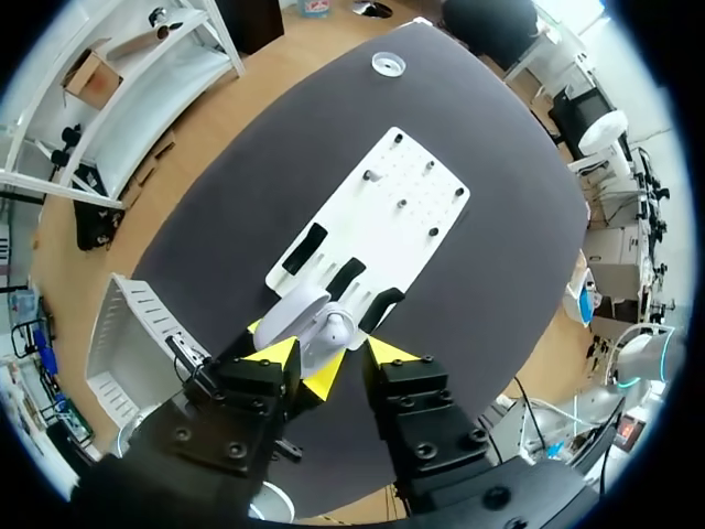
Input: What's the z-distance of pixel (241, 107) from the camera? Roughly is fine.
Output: approximately 102 centimeters
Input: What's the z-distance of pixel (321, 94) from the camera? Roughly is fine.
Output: approximately 31 centimeters
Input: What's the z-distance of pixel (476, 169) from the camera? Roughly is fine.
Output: approximately 32 centimeters
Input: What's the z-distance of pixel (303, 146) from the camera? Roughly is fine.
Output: approximately 31 centimeters
